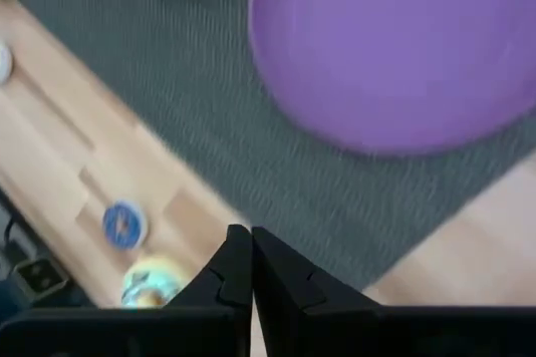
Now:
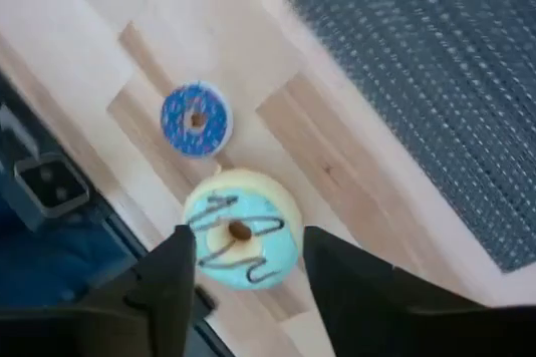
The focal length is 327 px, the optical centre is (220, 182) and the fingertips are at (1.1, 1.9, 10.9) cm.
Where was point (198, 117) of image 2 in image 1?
[124, 223]
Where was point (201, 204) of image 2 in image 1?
[129, 281]
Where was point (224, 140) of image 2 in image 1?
[141, 236]
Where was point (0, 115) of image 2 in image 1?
[11, 230]
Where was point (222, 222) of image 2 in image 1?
[144, 291]
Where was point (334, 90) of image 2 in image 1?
[200, 197]
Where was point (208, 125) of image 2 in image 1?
[129, 228]
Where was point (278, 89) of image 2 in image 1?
[171, 200]
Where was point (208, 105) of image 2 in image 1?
[127, 216]
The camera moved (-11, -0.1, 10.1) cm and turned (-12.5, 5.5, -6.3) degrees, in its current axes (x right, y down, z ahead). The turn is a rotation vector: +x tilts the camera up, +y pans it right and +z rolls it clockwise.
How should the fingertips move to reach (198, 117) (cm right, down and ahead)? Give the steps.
In image 1: (124, 223)
Lens distortion: small
Corrected for the turn = (124, 223) rotated by (12.5, -5.5, 6.3) degrees = (89, 139)
Shift in x = 89 - 198 = -109 px
Pixels from centre = 89 - 220 = -131 px
Depth = (focal length · move right - pixels from centre · move ahead) / shift = (327 · (-11) - (-131) · 10.1) / (-109) = (-3597 - (-1323.1)) / (-109) = -2273.9 / (-109) = 20.9 cm
Right of the camera = (x - centre x) · depth / focal length = (198 - 220) · 20.9 / 327 = -1.4 cm
Down from the camera = (y - centre y) · depth / focal length = (117 - 182) · 20.9 / 327 = -4.2 cm
Offset = (right, down, depth) - fingertips = (-1.4, -4.2, 20.9) - (1.1, 1.9, 10.9) = (-2.5, -6.1, 10.0) cm
If I closed now, would that point be between the fingertips? no
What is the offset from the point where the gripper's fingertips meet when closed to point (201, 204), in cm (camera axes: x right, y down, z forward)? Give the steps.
In image 1: (129, 281)
Lens distortion: small
Corrected for the turn = (129, 281) rotated by (12.5, -5.5, 6.3) degrees = (92, 197)
Shift in x = 92 - 201 = -109 px
Pixels from centre = 92 - 220 = -128 px
Depth = (focal length · move right - pixels from centre · move ahead) / shift = (327 · (-11) - (-128) · 10.1) / (-109) = (-3597 - (-1292.8)) / (-109) = -2304.2 / (-109) = 21.1 cm
Right of the camera = (x - centre x) · depth / focal length = (201 - 220) · 21.1 / 327 = -1.2 cm
Down from the camera = (y - centre y) · depth / focal length = (204 - 182) · 21.1 / 327 = 1.4 cm
Offset = (right, down, depth) - fingertips = (-1.2, 1.4, 21.1) - (1.1, 1.9, 10.9) = (-2.3, -0.5, 10.2) cm
If I closed now, would that point be between the fingertips? no
